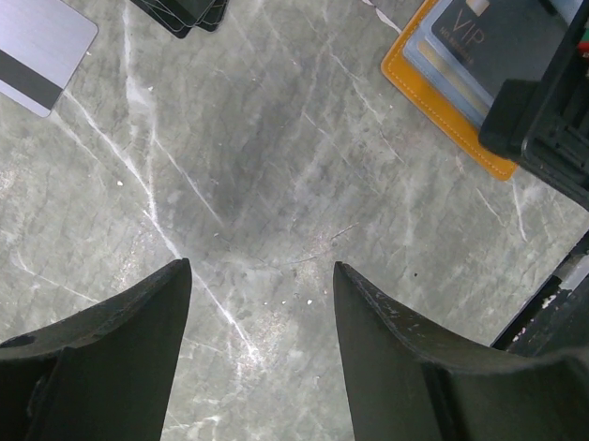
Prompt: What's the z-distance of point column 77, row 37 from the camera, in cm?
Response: Point column 77, row 37 sits 19.6 cm from the camera.

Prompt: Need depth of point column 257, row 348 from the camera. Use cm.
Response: Measured from the camera, point column 257, row 348 is 24.3 cm away.

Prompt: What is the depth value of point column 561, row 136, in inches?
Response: The camera sees point column 561, row 136 at a depth of 5.1 in.

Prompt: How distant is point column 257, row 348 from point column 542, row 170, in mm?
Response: In the real scene, point column 542, row 170 and point column 257, row 348 are separated by 176 mm, point to point.

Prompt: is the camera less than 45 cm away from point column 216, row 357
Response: Yep

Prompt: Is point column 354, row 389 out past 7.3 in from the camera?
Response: Nope

